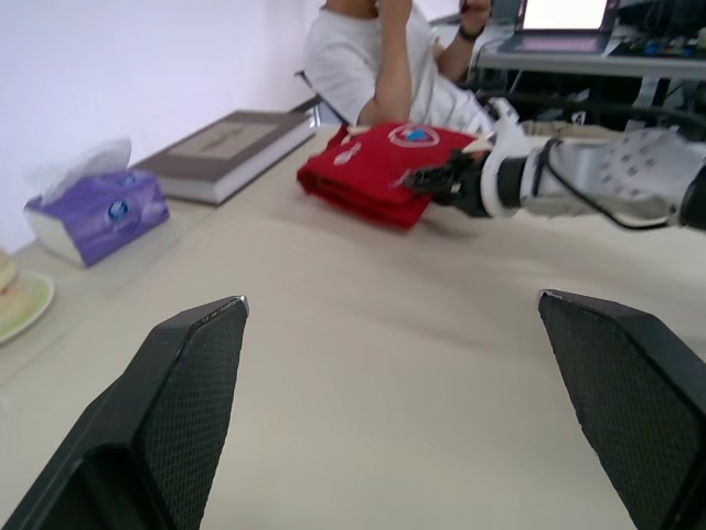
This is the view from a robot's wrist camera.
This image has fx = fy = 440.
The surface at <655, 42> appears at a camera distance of 1165 mm.
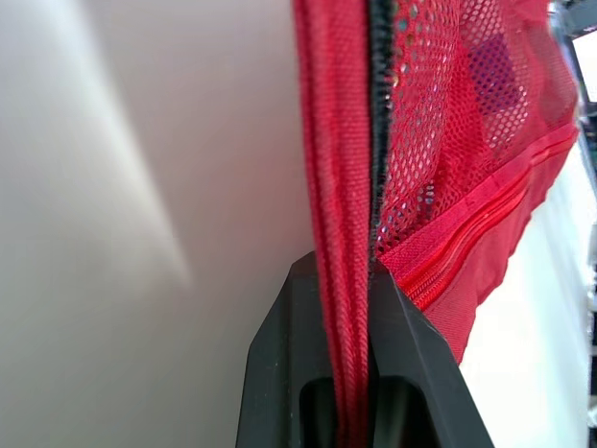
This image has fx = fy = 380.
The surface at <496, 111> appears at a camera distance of 165 mm.
